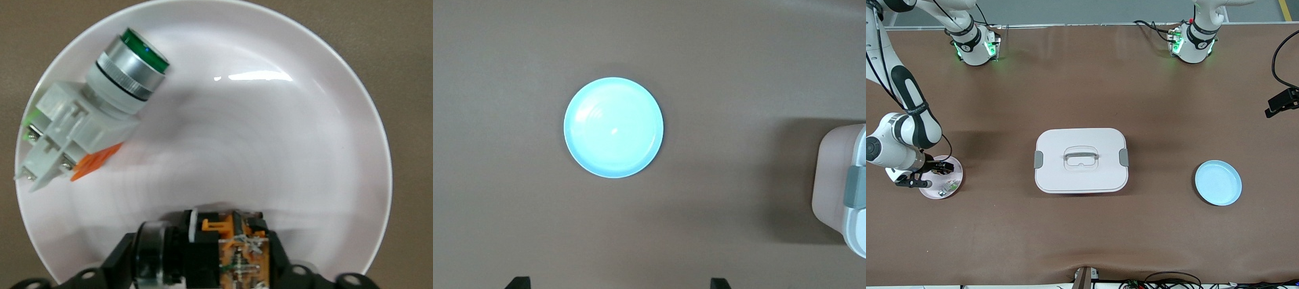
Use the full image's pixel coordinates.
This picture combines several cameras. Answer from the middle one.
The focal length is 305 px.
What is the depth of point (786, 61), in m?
0.580
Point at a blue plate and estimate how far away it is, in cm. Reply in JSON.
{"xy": [614, 127], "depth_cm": 58.1}
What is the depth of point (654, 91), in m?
0.581
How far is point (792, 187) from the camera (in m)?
0.618
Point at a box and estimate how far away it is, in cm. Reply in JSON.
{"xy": [857, 189], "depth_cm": 45.9}
